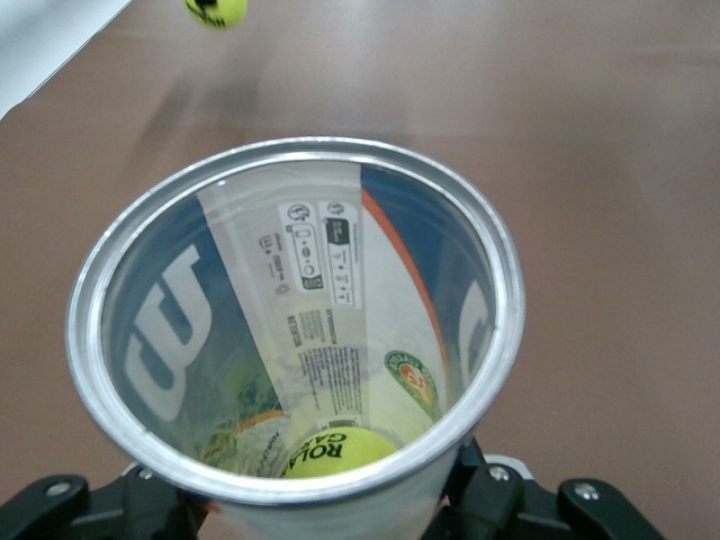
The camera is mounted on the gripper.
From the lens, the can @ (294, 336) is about 17 centimetres away.
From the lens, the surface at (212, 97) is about 51 centimetres away.
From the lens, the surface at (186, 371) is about 13 centimetres away.
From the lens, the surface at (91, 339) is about 10 centimetres away.
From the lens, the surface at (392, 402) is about 18 centimetres away.
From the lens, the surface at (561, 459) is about 25 centimetres away.
